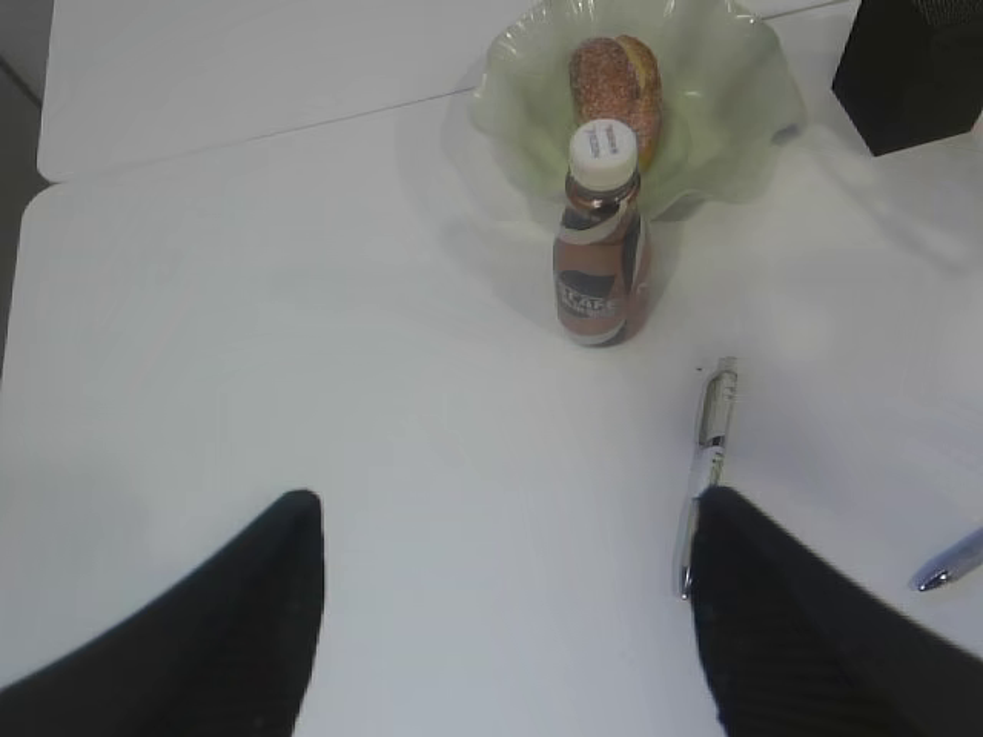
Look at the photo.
Would a small rightward step of the gripper, as seen by the wrist camera, shrink its side-to-side gap to the pen at [722, 387]?
Yes
Suppose a hand presses on the camera-view right side of the pen at [722, 387] and shoves it sideways; will the pen at [722, 387] go toward the gripper or away from the gripper?
Toward the gripper
A horizontal line sweeps down the photo from the top edge. Which of the bottle at [602, 252] or the pen at [722, 387] does it touch first?
The bottle
